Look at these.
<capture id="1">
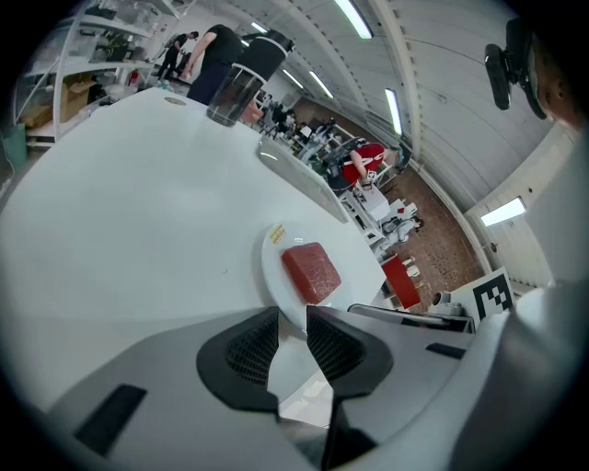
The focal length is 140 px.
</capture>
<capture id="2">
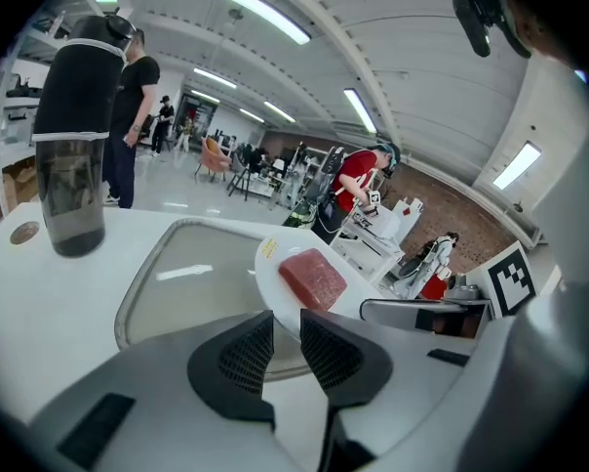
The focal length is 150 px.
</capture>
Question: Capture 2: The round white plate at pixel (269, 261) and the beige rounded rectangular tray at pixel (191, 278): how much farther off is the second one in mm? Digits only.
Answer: 26

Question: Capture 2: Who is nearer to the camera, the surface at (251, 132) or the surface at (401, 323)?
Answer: surface at (401, 323)

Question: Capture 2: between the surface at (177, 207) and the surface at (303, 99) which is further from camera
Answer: surface at (303, 99)

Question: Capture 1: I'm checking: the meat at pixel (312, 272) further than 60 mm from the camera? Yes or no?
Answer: Yes

